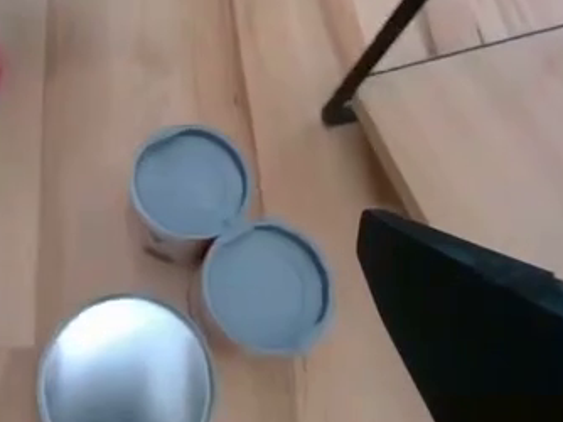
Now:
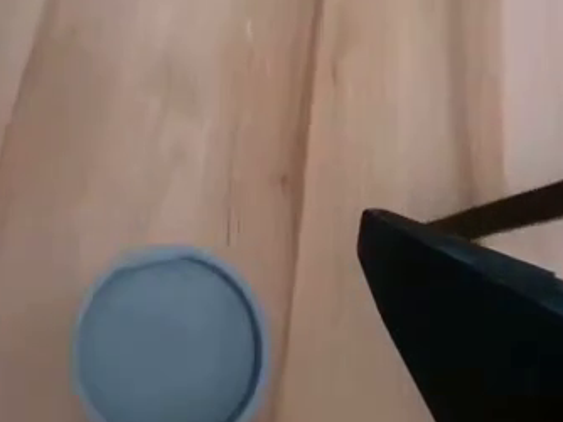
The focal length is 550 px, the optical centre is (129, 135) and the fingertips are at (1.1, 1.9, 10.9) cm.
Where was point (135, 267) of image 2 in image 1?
[157, 143]
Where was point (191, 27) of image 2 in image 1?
[150, 21]
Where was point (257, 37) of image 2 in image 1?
[195, 19]
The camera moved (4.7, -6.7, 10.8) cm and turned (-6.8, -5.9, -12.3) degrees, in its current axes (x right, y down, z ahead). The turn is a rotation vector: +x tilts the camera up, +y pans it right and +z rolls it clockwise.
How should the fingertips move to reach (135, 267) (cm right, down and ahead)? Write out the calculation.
Match in image 1: (157, 143)
Lens distortion: small
With the camera's turn undone = (157, 143) rotated by (6.8, 5.9, 12.3) degrees = (219, 90)
Shift in y = 90 − 267 = -177 px
Pixels from centre = 90 − 135 = -45 px
Depth = (focal length × move down − pixels from centre × move ahead) ÷ shift = (550 × (-6.7) − (-45) × 10.8) ÷ (-177) = (-3685 − (-486)) ÷ (-177) = -3199 ÷ (-177) = 18.1 cm
Right of the camera = (x − centre x) × depth ÷ focal length = (135 − 129) × 18.1 ÷ 550 = 0.2 cm
Down from the camera = (y − centre y) × depth ÷ focal length = (267 − 135) × 18.1 ÷ 550 = 4.3 cm
Offset = (right, down, depth) − fingertips = (0.2, 4.3, 18.1) − (1.1, 1.9, 10.9) = (-0.9, 2.4, 7.2) cm
Is that point where the fingertips would close? no
